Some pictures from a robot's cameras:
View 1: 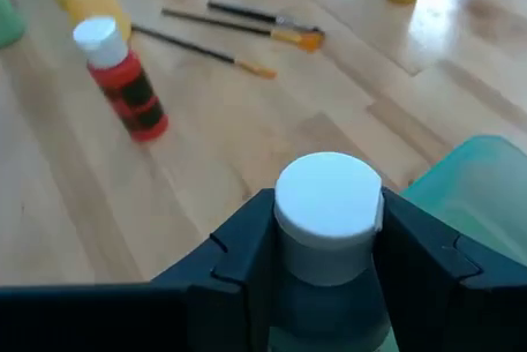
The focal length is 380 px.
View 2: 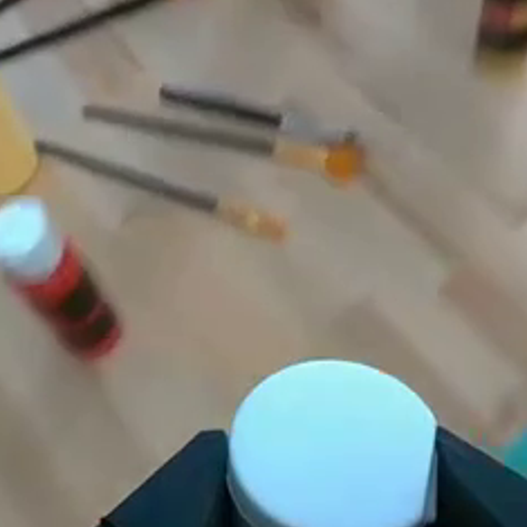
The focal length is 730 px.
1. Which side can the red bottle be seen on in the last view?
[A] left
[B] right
A
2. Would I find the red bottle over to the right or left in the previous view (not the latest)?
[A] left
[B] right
A
